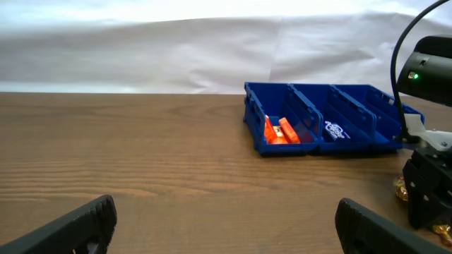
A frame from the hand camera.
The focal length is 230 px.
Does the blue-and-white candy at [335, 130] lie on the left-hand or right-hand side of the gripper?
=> Right
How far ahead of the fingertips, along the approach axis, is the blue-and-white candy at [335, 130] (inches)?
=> 13.2 inches
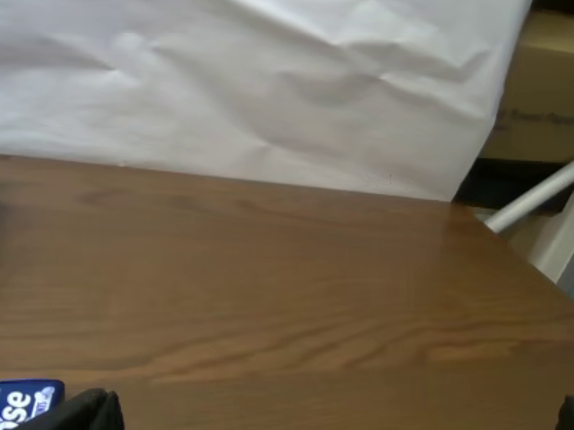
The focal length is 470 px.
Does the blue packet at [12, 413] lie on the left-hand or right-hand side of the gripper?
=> Left
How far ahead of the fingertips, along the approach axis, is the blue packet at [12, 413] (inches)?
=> 3.8 inches
